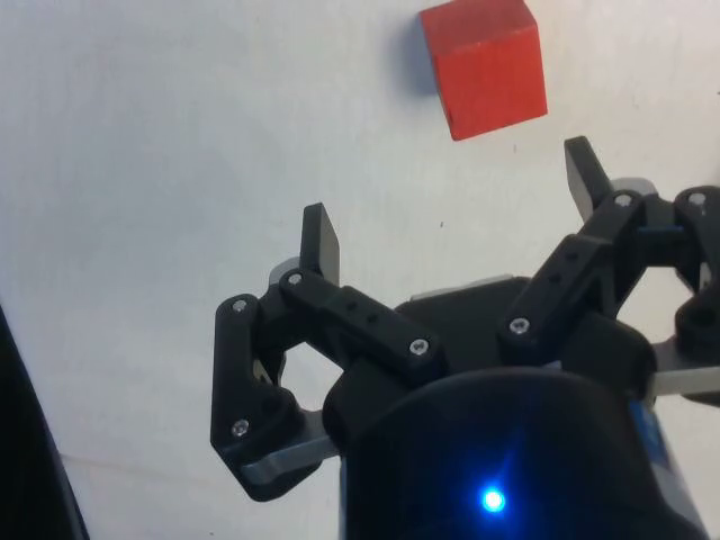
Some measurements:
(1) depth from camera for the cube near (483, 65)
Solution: 12.7 inches
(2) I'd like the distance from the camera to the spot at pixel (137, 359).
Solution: 20.7 inches
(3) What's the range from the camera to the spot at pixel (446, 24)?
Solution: 13.3 inches
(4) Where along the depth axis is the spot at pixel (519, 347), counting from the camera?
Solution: 5.1 inches
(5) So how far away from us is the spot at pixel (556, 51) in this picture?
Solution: 14.8 inches
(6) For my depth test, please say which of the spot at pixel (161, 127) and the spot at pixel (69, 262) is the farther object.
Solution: The spot at pixel (69, 262)
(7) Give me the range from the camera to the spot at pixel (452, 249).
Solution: 18.6 inches
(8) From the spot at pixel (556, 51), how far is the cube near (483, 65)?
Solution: 3.0 inches
